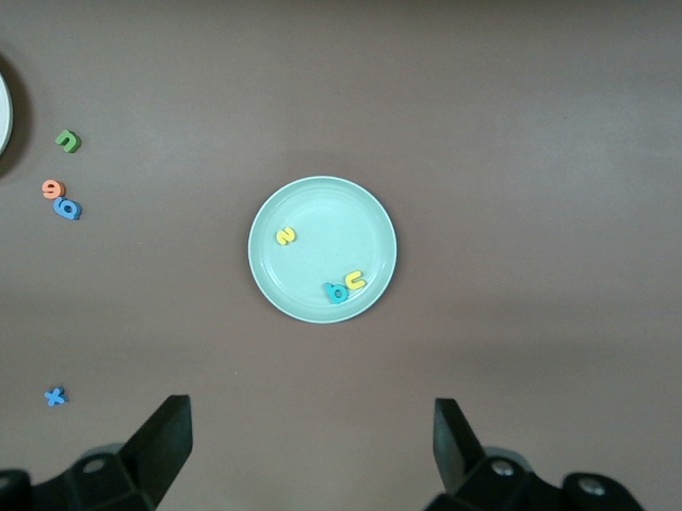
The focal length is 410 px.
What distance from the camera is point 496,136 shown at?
557 millimetres

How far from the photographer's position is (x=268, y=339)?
0.598 m

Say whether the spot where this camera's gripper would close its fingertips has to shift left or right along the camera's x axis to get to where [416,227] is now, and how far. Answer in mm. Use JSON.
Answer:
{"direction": "right", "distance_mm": 111}

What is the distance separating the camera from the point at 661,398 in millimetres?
603

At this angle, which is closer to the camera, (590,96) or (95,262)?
(590,96)

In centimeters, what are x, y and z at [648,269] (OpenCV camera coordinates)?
(43.2, 1.8, 57.9)

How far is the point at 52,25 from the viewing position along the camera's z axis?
0.545 metres

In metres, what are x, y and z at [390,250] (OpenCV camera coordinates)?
(0.063, -0.009, 0.559)

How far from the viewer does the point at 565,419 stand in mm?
609

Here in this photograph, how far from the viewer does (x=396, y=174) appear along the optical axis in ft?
1.855

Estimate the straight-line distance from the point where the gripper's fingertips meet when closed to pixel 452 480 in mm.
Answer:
60

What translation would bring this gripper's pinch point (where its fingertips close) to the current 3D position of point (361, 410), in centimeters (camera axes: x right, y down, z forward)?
(3.8, 16.8, 44.7)

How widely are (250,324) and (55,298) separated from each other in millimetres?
286

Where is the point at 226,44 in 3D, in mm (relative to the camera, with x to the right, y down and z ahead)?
(-156, -284, 546)

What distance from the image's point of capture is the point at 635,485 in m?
0.622

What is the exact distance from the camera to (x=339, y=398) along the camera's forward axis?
1.998 ft

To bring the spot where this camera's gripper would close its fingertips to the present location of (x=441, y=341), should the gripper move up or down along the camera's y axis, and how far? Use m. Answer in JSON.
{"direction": "down", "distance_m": 0.062}

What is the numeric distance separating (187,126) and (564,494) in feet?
1.913

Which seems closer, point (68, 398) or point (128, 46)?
point (128, 46)

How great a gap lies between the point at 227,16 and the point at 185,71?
0.091 meters

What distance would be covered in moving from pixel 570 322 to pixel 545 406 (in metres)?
0.132

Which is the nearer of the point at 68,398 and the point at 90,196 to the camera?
the point at 90,196

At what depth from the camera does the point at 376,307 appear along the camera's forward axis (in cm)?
59.0

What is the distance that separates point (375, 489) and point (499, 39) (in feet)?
2.195

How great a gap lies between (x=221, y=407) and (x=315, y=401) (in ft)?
0.467
